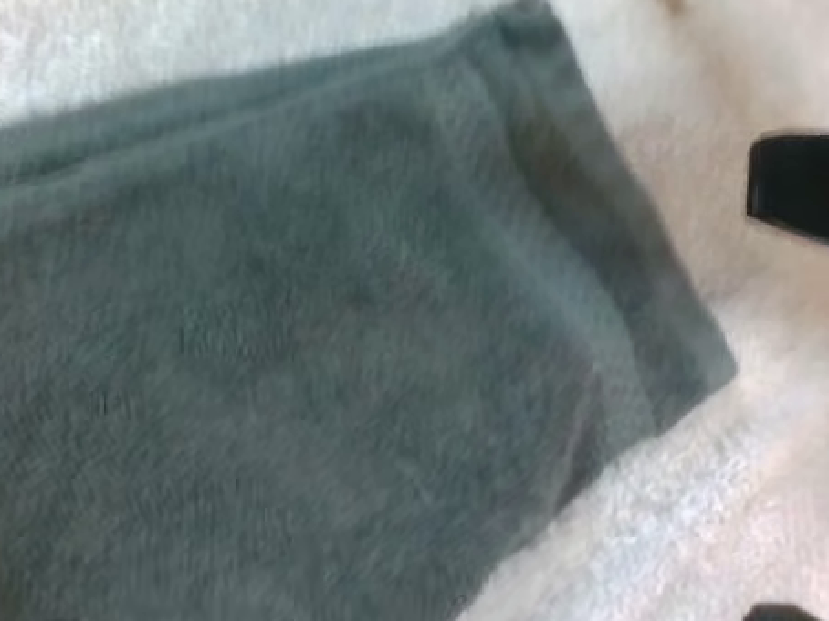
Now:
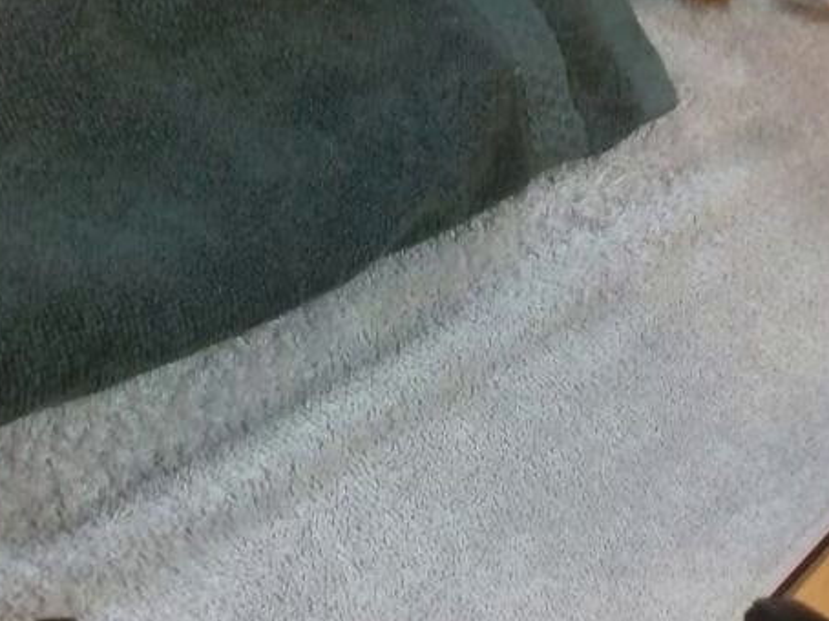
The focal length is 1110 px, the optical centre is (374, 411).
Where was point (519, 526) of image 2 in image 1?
out of view
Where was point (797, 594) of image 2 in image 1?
out of view
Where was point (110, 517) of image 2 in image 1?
out of view
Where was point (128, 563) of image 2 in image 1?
out of view
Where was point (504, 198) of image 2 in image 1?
[577, 497]
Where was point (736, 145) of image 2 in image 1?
[782, 400]
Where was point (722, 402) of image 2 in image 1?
out of view
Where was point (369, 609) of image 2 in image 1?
out of view
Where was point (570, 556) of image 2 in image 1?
out of view
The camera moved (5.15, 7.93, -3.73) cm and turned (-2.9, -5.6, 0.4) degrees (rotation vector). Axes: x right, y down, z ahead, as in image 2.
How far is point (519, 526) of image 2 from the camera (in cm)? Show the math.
Same point in image 1: out of view, so can't triangulate
Estimated depth ≈ 35.4 cm
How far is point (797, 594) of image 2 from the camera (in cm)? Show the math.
Same point in image 1: out of view, so can't triangulate
Estimated depth ≈ 41.8 cm
